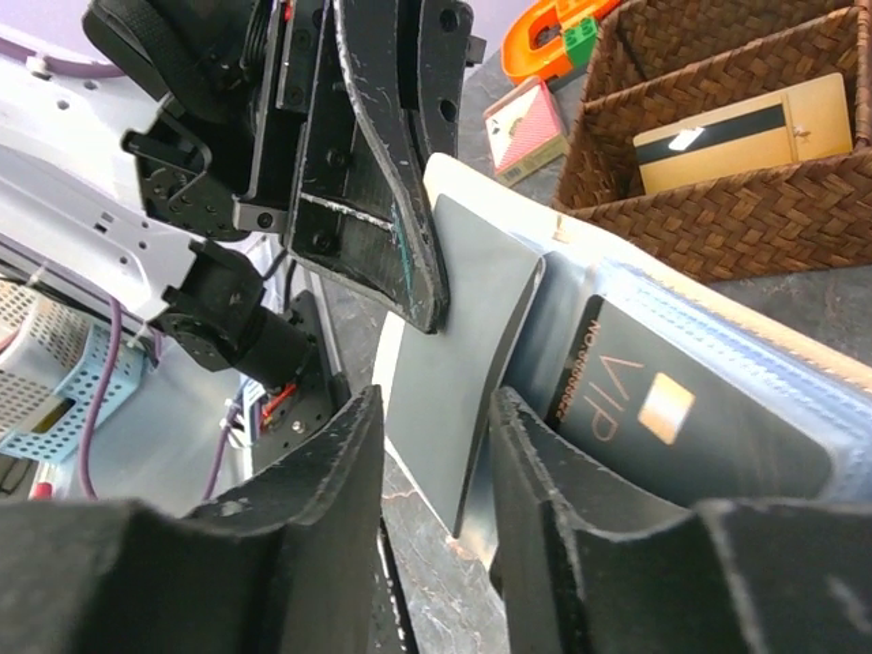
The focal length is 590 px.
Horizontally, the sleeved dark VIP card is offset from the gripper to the right.
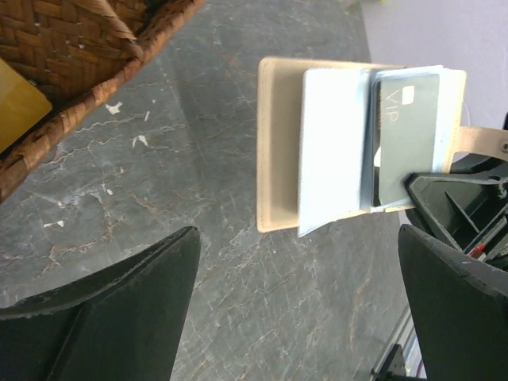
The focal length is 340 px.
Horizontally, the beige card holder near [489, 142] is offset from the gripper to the right.
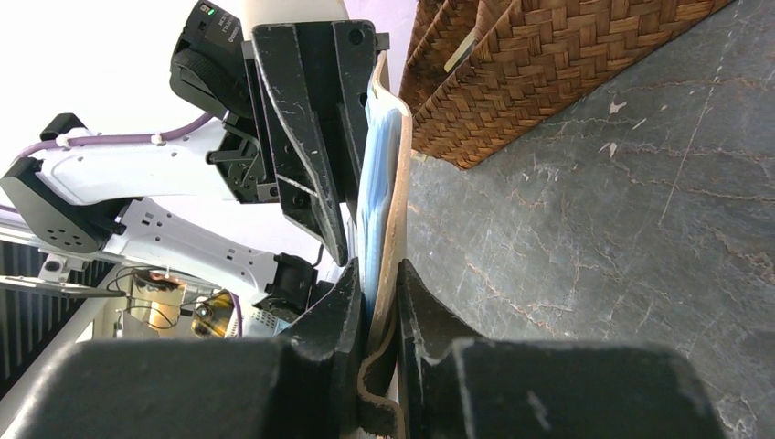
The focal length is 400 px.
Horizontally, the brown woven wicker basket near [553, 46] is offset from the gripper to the right.
